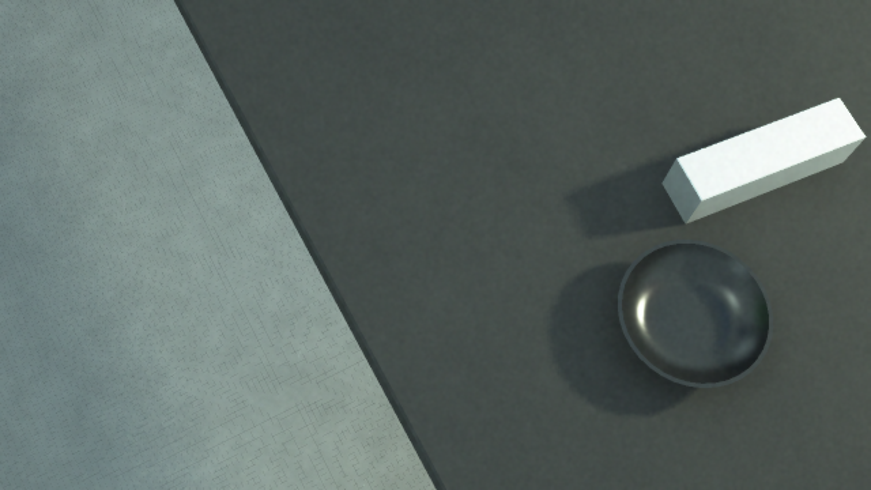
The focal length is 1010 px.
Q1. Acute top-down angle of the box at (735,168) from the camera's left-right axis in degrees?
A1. 24 degrees

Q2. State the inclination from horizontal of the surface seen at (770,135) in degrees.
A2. 0 degrees

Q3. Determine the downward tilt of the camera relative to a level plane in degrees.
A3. 66 degrees

